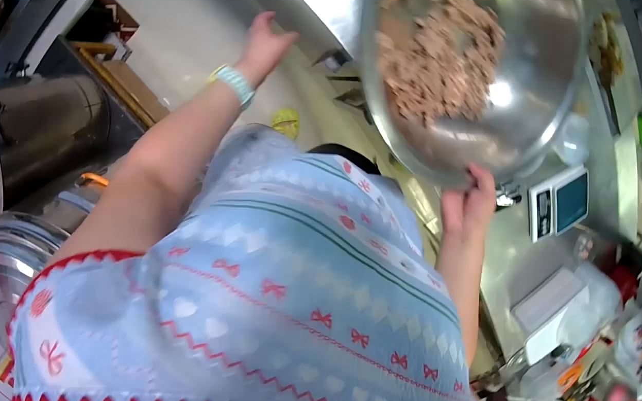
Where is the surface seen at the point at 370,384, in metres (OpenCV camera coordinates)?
(0.037, 0.123, 0.187)

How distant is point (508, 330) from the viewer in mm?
807

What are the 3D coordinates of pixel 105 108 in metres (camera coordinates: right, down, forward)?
(-0.632, -0.295, 0.763)

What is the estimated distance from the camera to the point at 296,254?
22.4 centimetres

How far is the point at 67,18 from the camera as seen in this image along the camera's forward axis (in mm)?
665

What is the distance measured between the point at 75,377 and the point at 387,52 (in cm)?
41.9

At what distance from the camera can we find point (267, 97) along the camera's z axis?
4.333ft

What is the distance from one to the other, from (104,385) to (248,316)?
0.315 ft

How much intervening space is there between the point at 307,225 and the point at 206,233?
3.09 inches

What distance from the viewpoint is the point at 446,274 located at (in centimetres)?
40.3

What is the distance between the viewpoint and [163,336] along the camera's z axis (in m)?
0.141

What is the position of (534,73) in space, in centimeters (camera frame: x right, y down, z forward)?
(31.8, -19.3, 36.3)

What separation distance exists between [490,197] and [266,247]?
0.310 m

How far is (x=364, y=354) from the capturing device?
204 mm

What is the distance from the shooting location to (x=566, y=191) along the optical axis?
603mm

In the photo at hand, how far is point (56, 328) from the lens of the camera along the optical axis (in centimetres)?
11.0

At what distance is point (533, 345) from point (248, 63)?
0.956m
